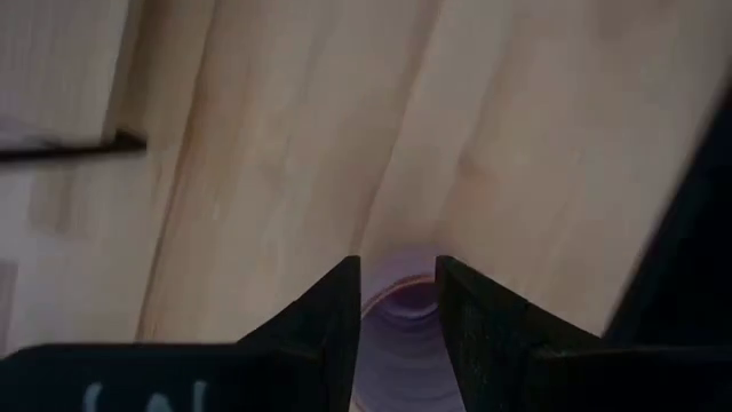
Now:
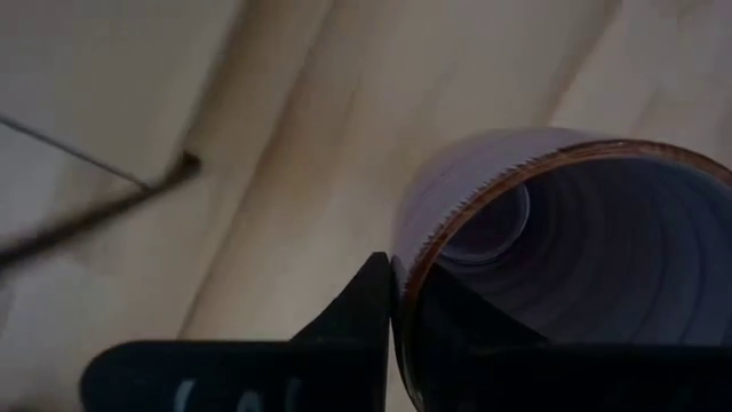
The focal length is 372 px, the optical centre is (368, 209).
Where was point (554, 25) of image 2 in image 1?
out of view
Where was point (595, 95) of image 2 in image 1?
[449, 42]
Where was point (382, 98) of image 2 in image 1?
[268, 78]
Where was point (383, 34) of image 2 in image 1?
[257, 28]
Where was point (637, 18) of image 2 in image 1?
out of view
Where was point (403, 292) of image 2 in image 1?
on the gripper
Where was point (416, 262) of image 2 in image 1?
on the gripper
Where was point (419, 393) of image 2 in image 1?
on the gripper
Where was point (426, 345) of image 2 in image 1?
on the gripper
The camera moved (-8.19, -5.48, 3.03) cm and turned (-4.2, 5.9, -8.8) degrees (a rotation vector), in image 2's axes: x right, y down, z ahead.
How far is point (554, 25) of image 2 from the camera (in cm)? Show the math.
Same point in image 1: out of view, so can't triangulate
Depth by eye ≈ 19.4 cm
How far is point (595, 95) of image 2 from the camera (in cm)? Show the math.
Same point in image 1: (449, 42)
Lens distortion: small
Without the rotation = (449, 42) rotated by (4.2, -5.9, 8.8) degrees = (439, 24)
Disparity in x = 439 − 595 = -156 px
Pixels from centre = 439 − 368 = 71 px
Depth = (focal length × move right − pixels from centre × move ahead) / disparity = (372 × (-8.19) − 71 × 3.03) / (-156) = (-3046.68 − 215.13) / (-156) = -3261.81 / (-156) = 20.9 cm
